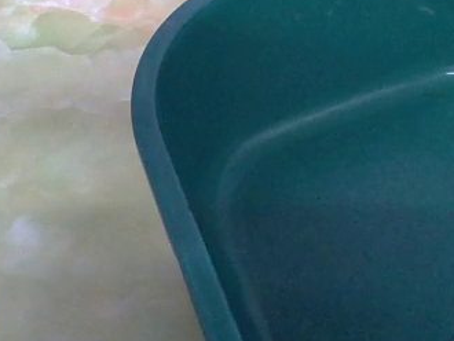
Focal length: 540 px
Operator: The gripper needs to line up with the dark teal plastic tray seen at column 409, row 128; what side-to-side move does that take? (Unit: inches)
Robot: It's 2.2in right.
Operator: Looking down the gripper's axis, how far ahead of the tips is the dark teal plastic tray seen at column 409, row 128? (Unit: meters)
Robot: About 0.100m, forward only.
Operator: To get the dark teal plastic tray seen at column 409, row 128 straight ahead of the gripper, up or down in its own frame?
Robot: The gripper should go down.
